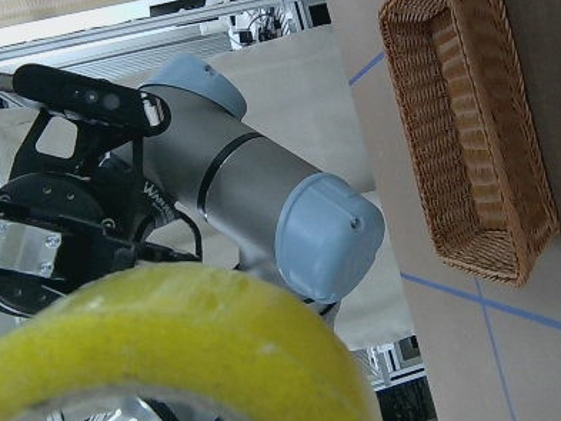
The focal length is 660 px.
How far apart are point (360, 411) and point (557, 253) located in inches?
25.36

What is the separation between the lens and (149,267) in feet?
0.405

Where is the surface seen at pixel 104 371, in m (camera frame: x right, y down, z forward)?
(-0.027, 0.025, 0.104)

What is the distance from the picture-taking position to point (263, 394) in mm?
99

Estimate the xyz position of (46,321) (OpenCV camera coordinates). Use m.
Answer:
(-0.037, 0.017, 0.106)

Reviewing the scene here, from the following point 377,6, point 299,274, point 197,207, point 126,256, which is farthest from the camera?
point 377,6

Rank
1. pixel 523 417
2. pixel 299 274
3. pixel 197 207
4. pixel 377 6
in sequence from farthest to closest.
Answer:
pixel 377 6 > pixel 523 417 > pixel 197 207 > pixel 299 274

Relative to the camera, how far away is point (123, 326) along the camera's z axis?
4.03 inches

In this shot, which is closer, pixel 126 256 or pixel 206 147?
pixel 126 256

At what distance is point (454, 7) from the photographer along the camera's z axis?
0.607 m

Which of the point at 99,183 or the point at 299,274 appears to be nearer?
the point at 99,183

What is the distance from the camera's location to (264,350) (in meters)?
0.100

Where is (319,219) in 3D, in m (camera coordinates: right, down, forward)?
(0.025, 0.005, 0.431)

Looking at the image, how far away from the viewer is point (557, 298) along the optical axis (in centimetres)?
71.4

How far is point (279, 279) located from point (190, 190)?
0.089 metres

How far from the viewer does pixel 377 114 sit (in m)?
1.160

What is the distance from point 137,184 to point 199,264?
0.293m

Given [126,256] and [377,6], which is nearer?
[126,256]

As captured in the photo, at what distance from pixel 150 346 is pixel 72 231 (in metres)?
0.253

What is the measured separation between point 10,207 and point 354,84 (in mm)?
980

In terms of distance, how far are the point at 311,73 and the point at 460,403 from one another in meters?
0.955

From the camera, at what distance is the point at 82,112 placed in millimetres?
384

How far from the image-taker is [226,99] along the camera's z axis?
1.691 feet
